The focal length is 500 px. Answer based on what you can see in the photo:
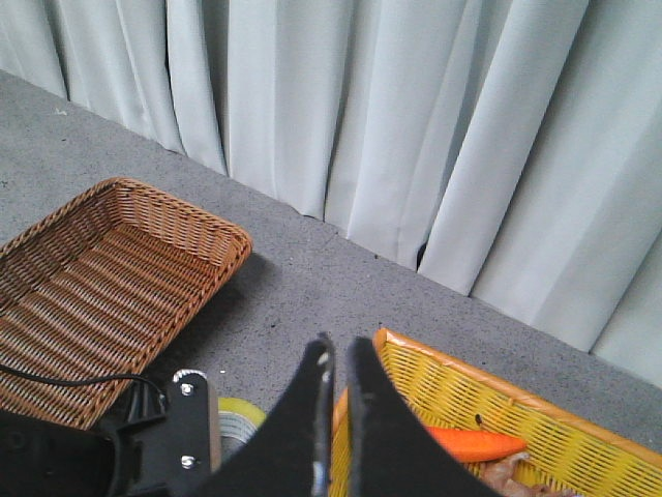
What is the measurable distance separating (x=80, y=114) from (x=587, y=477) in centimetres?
92.3

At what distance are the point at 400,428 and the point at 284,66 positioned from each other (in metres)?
0.591

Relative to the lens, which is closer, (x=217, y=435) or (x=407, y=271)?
(x=217, y=435)

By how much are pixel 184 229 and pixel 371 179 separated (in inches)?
10.03

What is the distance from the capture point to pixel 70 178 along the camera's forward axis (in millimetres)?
780

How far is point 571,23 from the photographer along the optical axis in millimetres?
448

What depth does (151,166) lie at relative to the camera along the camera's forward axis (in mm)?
821

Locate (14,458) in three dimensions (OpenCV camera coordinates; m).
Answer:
(-0.162, 0.111, 0.257)

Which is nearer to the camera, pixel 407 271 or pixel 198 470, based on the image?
pixel 198 470

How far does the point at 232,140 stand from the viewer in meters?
0.752

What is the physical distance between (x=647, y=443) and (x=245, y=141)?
624mm

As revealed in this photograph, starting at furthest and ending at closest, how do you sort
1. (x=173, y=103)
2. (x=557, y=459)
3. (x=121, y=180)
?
(x=173, y=103) > (x=121, y=180) > (x=557, y=459)

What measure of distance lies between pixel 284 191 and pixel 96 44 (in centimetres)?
37.7

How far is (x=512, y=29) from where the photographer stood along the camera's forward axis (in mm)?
456

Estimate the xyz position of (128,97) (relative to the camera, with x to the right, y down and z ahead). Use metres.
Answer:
(-0.335, -0.227, 0.828)

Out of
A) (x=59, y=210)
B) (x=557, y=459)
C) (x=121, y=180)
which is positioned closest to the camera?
(x=557, y=459)

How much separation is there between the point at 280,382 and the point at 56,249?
32.5 centimetres

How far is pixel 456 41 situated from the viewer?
49.5 centimetres

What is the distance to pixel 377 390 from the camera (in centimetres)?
8.6

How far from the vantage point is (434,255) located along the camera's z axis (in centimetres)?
66.8

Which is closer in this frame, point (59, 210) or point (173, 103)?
point (59, 210)

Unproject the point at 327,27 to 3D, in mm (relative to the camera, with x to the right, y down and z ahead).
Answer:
(-9, -237, 575)

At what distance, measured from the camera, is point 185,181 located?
2.632 feet
